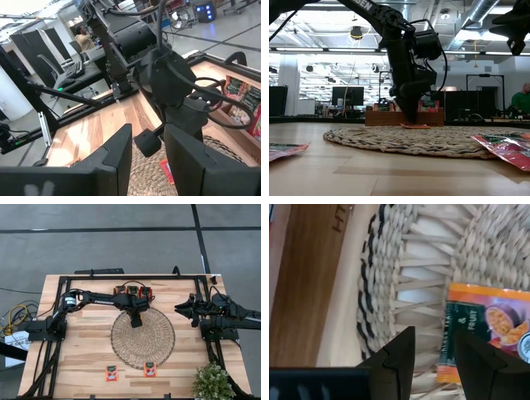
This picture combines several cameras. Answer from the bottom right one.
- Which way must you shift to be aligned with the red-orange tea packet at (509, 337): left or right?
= right
